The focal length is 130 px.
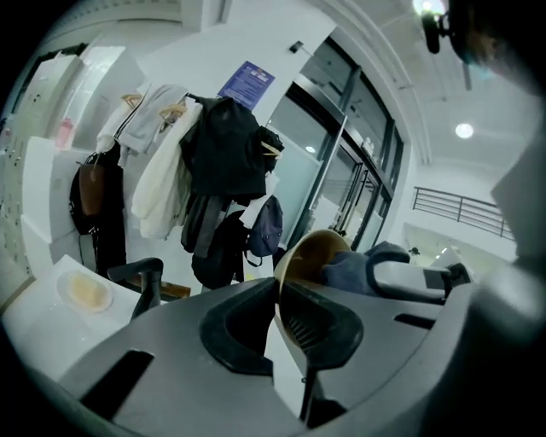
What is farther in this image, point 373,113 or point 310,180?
point 373,113

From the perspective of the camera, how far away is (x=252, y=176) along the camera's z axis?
22.44 inches

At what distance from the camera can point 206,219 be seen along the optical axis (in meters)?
0.586

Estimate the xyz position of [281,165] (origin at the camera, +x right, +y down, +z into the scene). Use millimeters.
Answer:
(60, -585, 1413)

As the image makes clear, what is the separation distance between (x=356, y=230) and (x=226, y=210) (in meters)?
2.413

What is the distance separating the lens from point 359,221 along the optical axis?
7.347 ft

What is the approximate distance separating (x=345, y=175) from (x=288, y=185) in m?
1.079

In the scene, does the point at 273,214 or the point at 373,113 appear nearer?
the point at 273,214

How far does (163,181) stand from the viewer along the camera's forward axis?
1.449ft

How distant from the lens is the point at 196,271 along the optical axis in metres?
0.682

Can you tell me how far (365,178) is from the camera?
1.967 m

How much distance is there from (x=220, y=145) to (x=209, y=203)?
0.900 ft

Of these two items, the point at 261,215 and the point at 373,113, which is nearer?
the point at 261,215

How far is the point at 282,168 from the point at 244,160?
0.963 meters

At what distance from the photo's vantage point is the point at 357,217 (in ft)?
7.125

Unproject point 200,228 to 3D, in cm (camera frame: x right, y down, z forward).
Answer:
(-37.5, 6.0, 59.0)

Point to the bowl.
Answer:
[311,252]

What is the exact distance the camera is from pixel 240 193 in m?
0.549
